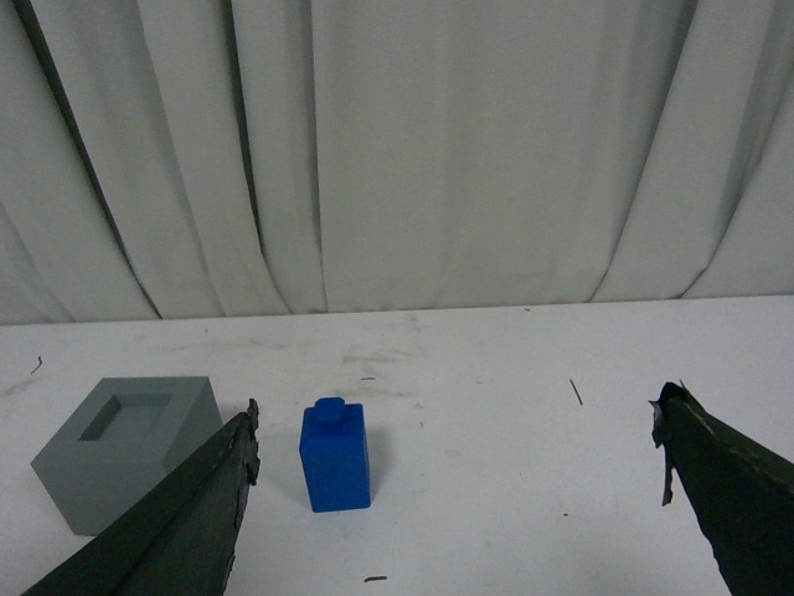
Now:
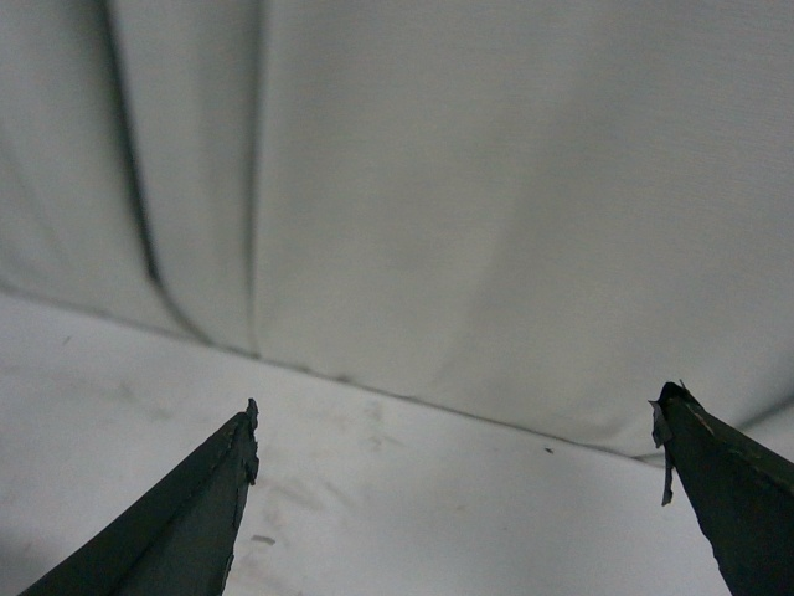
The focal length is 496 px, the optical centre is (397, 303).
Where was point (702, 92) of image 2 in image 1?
[498, 57]
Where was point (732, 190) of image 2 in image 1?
[532, 95]
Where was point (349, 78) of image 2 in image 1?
[356, 96]
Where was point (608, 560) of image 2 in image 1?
[579, 346]
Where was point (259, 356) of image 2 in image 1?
[328, 310]
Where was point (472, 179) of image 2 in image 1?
[421, 128]
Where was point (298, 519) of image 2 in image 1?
[384, 367]
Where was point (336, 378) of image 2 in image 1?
[380, 309]
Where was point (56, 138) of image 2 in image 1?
[219, 170]
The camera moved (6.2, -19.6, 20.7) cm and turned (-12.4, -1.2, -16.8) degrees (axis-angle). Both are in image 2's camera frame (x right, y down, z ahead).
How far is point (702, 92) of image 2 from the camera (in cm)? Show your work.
Match in image 1: (498, 57)
Lens distortion: small
Without the rotation = (498, 57) rotated by (12.4, 1.2, 16.8) degrees = (618, -46)
Disparity in y = -46 - 92 = -138 px
Pixels from centre = -46 - 303 = -349 px
Depth = (focal length * move down - pixels from centre * move ahead) / disparity = (496 * (-19.6) - (-349) * 20.7) / (-138) = (-9721.6 - (-7224.3)) / (-138) = -2497.3 / (-138) = 18.1 cm
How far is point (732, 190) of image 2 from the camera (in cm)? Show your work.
Match in image 1: (532, 95)
Lens distortion: small
Without the rotation = (532, 95) rotated by (12.4, 1.2, 16.8) degrees = (638, 12)
Disparity in y = 12 - 190 = -178 px
Pixels from centre = 12 - 303 = -291 px
Depth = (focal length * move down - pixels from centre * move ahead) / disparity = (496 * (-19.6) - (-291) * 20.7) / (-178) = (-9721.6 - (-6023.7)) / (-178) = -3697.9 / (-178) = 20.8 cm
